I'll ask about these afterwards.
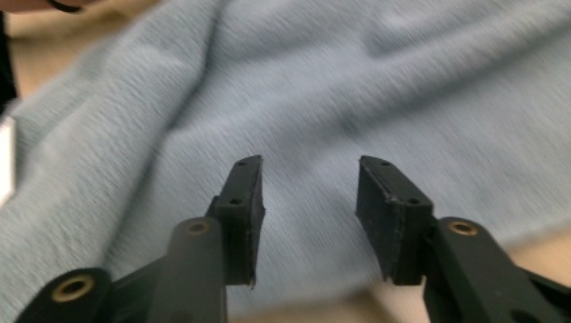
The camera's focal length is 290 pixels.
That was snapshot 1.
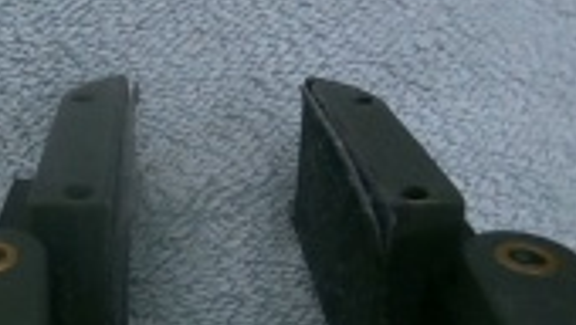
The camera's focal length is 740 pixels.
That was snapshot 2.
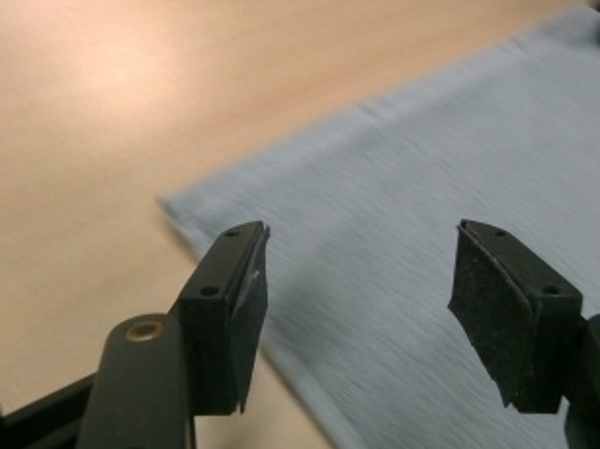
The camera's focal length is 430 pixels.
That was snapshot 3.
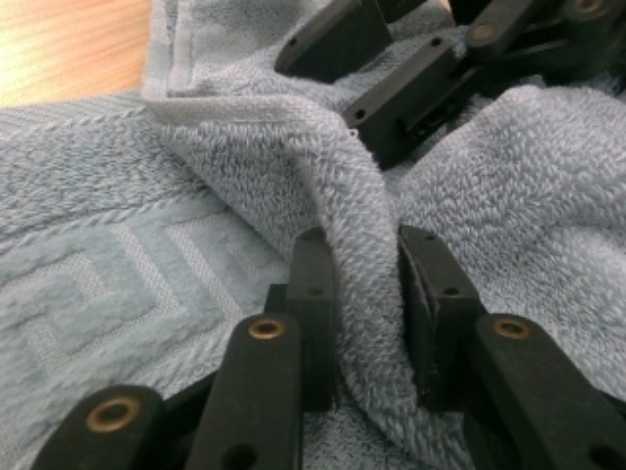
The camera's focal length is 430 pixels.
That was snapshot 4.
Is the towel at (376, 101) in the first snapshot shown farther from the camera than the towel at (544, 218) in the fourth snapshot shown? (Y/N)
Y
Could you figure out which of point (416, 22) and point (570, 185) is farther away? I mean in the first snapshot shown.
Point (416, 22)
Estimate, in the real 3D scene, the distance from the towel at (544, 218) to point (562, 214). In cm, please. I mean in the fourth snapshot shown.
0.4 centimeters
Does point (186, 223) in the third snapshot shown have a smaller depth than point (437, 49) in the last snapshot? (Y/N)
N
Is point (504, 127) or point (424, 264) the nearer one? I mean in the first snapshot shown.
Point (424, 264)
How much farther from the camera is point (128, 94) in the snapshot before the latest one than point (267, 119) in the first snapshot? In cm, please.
2.7 centimeters
